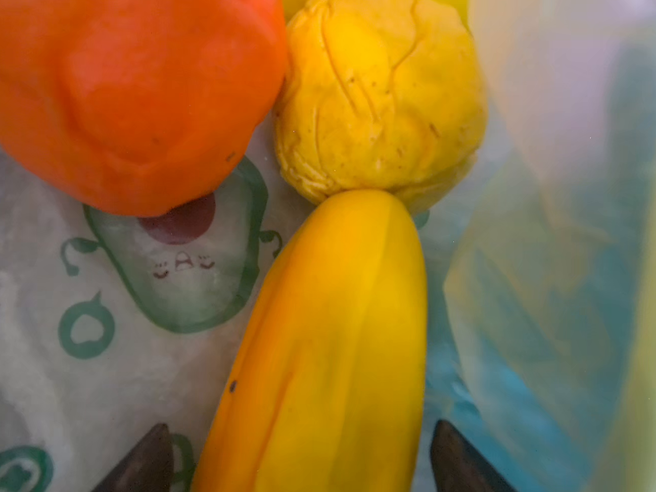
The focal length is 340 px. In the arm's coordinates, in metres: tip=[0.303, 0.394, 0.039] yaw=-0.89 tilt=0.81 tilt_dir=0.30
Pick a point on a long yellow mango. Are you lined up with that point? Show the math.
Long yellow mango: pixel (315, 371)
Where the gripper would land if lowered straight down: (295, 441)
Gap right in the image: about -0.005 m (measured in the arm's xy plane; from this camera angle, the point appears right of the landing spot)
Gap up in the image: about 0.018 m
Image right, in the arm's axes = (cos(yaw), sin(yaw)) = (cos(-0.89), sin(-0.89)) = (0.629, -0.777)
Image up, in the arm's axes = (-sin(yaw), cos(yaw)) = (0.777, 0.629)
Move = gap right * image right + gap up * image up = -0.005 * (0.629, -0.777) + 0.018 * (0.777, 0.629) = (0.011, 0.015) m
Target = tip + move = (0.303, 0.394) + (0.011, 0.015) = (0.314, 0.409) m
Length of the move = sqrt(0.011^2 + 0.015^2) = 0.019 m
Lined up (within 0.02 m)? 0.019 < 0.02, so yes
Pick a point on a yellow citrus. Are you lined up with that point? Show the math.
Yellow citrus: pixel (378, 93)
Where the gripper would land if lowered straight down: (295, 441)
Gap right in the image: about 0.010 m
Gap up in the image: about 0.082 m
Image right, in the arm's axes = (cos(yaw), sin(yaw)) = (cos(-0.89), sin(-0.89)) = (0.629, -0.777)
Image up, in the arm's axes = (-sin(yaw), cos(yaw)) = (0.777, 0.629)
Move = gap right * image right + gap up * image up = 0.010 * (0.629, -0.777) + 0.082 * (0.777, 0.629) = (0.070, 0.044) m
Target = tip + move = (0.303, 0.394) + (0.070, 0.044) = (0.373, 0.438) m
Length of the move = sqrt(0.070^2 + 0.044^2) = 0.083 m
Lined up (within 0.02 m)? 0.083 >= 0.02, so no
